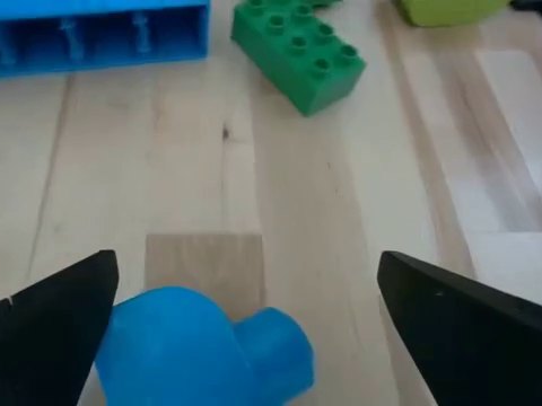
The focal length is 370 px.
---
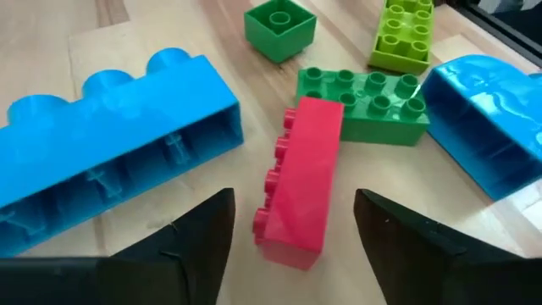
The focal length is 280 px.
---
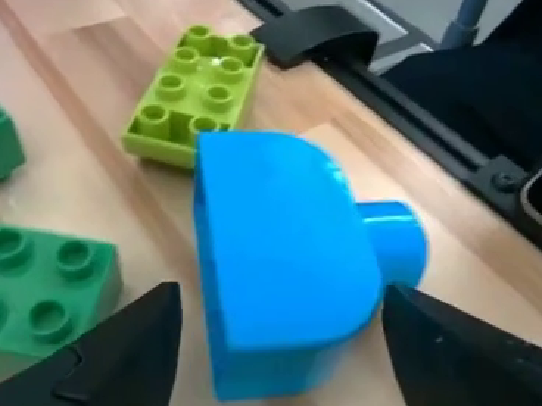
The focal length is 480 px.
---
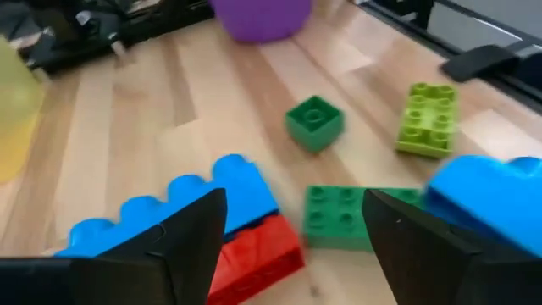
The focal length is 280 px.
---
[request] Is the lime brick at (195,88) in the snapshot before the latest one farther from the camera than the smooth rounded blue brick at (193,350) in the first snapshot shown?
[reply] Yes
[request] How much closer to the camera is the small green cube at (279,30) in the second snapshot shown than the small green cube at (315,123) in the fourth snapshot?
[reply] 32 mm
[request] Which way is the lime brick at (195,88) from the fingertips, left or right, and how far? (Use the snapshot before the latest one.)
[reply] 27 mm to the left
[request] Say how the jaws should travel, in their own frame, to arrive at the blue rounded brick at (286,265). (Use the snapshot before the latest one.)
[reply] 1 mm to the left; 12 mm up; 3 mm back
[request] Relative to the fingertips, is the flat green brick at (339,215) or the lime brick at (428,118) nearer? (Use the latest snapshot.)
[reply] The flat green brick
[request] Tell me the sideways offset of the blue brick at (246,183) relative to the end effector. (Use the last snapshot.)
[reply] 26 mm to the left
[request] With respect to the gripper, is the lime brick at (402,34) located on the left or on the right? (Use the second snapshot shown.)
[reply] Right
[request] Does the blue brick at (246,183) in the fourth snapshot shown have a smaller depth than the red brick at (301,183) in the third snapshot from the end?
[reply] No
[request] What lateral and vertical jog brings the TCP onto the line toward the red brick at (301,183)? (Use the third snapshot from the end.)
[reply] 0 mm to the right; 12 mm up
